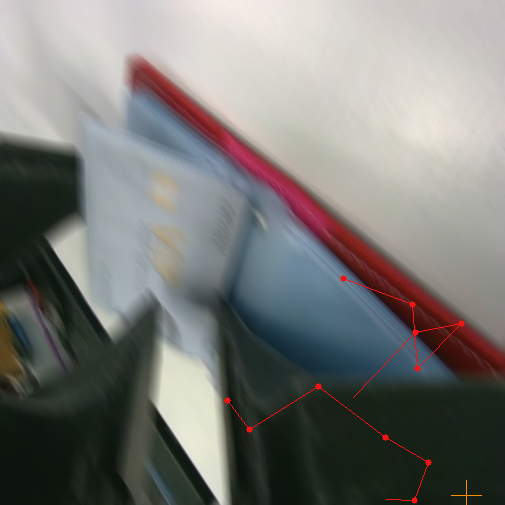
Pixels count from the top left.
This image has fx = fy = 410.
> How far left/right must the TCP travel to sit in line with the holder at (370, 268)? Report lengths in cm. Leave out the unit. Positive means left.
-4.3
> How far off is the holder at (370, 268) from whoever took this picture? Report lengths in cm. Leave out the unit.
9.3
